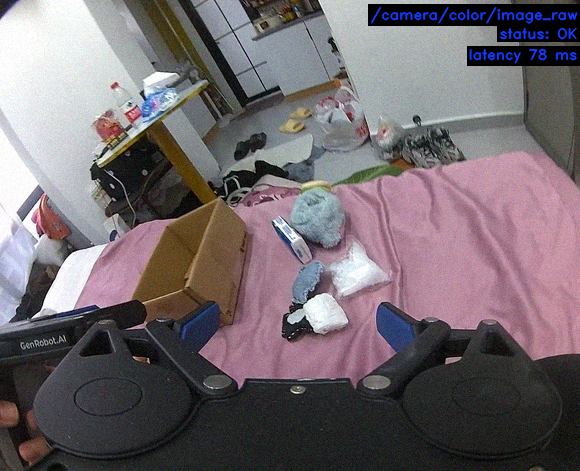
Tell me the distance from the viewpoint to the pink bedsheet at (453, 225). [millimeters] Looks like 315 mm.
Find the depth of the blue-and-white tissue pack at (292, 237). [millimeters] That's 373 mm.
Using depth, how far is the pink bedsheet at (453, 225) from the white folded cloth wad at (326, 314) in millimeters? My estimate is 204 mm.
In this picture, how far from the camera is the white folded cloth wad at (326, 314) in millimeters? Roughly 285 mm from the viewpoint.
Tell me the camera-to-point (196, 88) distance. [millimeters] Approximately 788 mm.
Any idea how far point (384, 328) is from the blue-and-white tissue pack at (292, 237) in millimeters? Estimated: 259 mm.
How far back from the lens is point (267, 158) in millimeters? The camera is 1675 mm from point (267, 158).
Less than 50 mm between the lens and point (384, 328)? no
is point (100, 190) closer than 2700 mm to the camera yes
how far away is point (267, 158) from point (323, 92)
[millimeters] They're about 1035 mm apart.
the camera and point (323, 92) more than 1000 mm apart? yes
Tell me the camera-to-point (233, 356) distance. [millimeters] 331 mm from the camera.
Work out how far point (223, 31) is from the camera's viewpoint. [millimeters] Estimated at 2191 mm.
